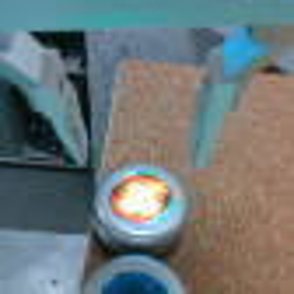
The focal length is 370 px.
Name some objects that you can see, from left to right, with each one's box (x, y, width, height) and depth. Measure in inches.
- round container with blue contents: [80, 256, 106, 38]; 8.6 in
- round silver tin: [94, 164, 92, 92]; 9.7 in

